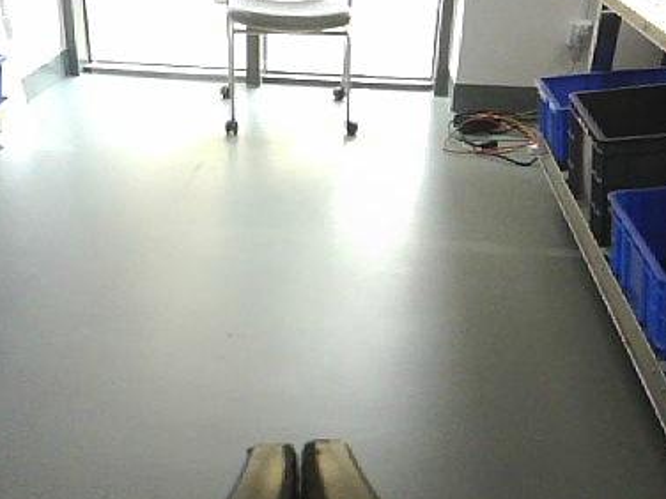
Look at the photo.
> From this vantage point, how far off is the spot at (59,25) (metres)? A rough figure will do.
approximately 4.0 metres
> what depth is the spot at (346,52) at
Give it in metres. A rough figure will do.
approximately 3.5 metres
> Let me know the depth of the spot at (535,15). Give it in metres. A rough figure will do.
approximately 3.5 metres
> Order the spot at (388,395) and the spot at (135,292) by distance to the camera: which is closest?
the spot at (388,395)
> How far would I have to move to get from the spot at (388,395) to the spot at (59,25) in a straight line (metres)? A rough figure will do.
approximately 2.9 metres
